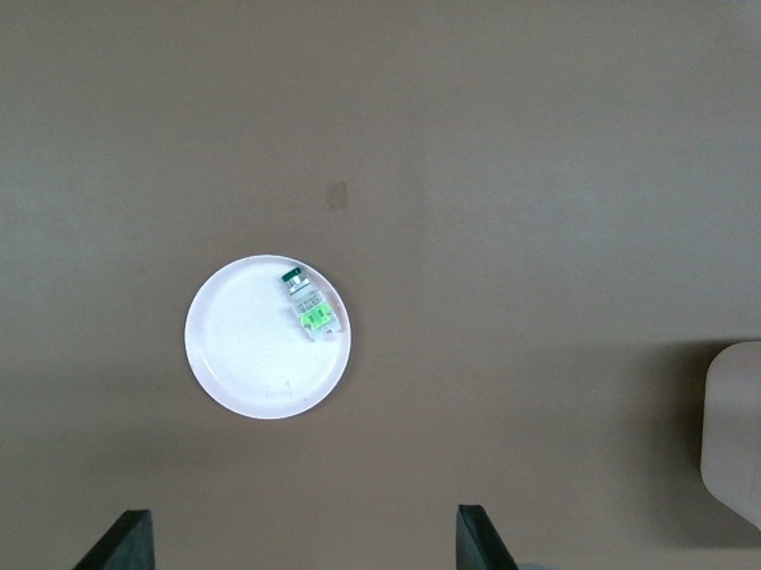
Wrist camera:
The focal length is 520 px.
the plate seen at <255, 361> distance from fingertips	0.438 m
